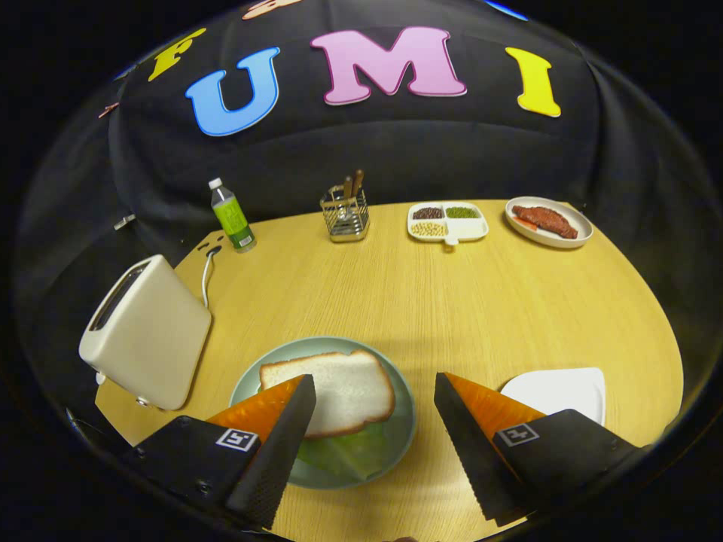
When you look at this photo, can you tell me which of the two, the surface at (520,409) or the surface at (486,143), is positioned farther away from the camera that took it?
Answer:
The surface at (486,143).
Guess how far the surface at (506,195) is from the lens.
Answer:
Approximately 59.6 cm.
Let me know the depth of the surface at (232,265).
Answer:
Approximately 53.0 cm.
how far away is the surface at (362,175) from the camera in this shot
Answer:
Approximately 37.6 cm.
How far off is the surface at (362,312) from whoever took this picture?
Answer:
Approximately 33.8 cm.
What depth would a depth sensor at the camera report for the surface at (381,385)?
Answer:
Approximately 21.6 cm.
